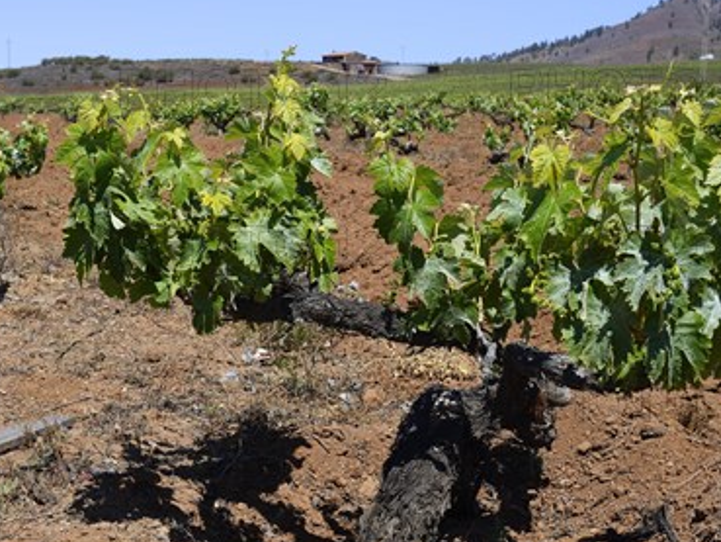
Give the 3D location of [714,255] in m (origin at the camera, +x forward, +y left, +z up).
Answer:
(3.70, -1.36, 0.06)

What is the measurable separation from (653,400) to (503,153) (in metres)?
11.8

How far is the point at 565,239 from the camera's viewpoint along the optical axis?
3.78 m

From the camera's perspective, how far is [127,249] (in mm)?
4425

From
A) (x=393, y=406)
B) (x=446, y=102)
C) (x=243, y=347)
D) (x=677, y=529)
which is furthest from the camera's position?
(x=446, y=102)

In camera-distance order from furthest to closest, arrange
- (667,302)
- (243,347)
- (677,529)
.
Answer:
(243,347) > (677,529) > (667,302)

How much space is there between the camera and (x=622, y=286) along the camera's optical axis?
369 cm

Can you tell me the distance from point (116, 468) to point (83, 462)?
0.19 metres

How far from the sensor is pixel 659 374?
362 cm

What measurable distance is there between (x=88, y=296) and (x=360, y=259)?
9.26 ft

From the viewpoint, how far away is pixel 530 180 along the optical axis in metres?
4.07

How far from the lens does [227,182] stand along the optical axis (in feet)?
14.4

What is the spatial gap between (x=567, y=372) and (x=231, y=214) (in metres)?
1.87

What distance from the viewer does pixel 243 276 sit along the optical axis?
14.3 feet

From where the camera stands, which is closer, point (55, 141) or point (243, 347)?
point (243, 347)

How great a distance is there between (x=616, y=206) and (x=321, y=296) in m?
1.94

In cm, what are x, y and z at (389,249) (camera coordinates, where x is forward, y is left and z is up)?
(1004, -31, 23)

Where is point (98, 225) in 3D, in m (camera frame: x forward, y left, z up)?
(4.27, 1.21, 0.21)

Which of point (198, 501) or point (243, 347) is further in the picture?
point (243, 347)

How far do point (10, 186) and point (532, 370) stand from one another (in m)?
12.6

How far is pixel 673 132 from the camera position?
3485 mm

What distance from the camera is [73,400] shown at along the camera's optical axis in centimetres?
622

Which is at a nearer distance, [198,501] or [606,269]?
[606,269]
